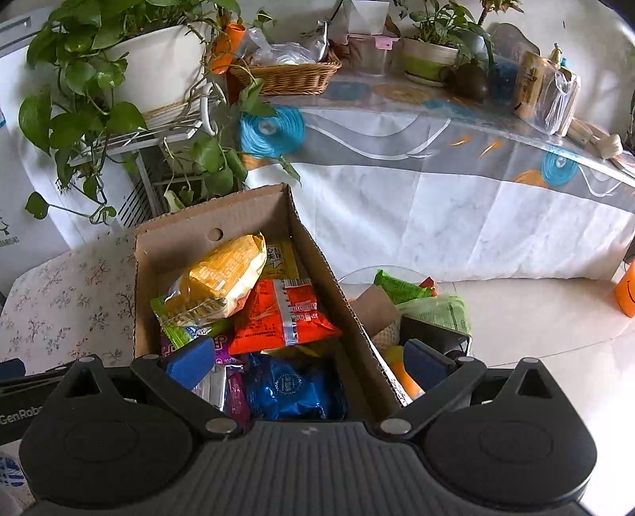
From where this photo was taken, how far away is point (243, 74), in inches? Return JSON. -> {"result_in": 15.7}
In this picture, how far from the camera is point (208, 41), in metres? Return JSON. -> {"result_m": 0.335}
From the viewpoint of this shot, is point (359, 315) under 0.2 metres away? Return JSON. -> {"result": false}
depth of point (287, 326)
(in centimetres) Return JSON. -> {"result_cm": 23.5}
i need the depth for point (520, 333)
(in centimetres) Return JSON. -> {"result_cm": 59.0}
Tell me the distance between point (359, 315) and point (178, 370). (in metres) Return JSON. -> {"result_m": 0.439}
